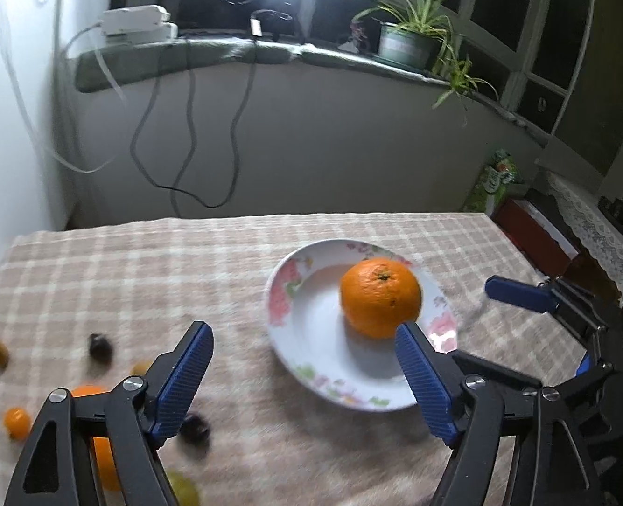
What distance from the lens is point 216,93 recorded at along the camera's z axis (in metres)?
0.443

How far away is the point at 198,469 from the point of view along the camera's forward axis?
5.67 inches

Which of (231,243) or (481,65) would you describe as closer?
(231,243)

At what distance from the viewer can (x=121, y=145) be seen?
436mm

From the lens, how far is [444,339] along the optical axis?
236 millimetres

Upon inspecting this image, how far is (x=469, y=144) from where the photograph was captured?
2.441 ft

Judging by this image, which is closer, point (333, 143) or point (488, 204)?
point (333, 143)

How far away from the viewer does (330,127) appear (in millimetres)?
585

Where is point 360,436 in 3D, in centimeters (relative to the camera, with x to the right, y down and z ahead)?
(3.8, 13.9, 18.4)

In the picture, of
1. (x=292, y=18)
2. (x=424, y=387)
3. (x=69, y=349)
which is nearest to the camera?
(x=424, y=387)

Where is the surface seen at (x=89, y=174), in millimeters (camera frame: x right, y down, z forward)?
(-460, -163, 449)

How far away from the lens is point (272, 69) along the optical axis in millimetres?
454

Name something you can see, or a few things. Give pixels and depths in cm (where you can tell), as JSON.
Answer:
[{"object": "power strip", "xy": [135, 21]}, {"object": "large orange", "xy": [380, 296], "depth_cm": 22.1}, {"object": "potted plant", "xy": [408, 38], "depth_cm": 51.8}, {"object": "white floral plate", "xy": [304, 335], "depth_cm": 23.4}]

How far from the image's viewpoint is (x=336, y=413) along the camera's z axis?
19.7 cm

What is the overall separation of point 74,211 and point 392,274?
2.157 ft

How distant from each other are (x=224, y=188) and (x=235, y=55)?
0.956ft

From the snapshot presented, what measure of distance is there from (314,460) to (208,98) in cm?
54.5

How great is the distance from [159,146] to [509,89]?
88.97 inches
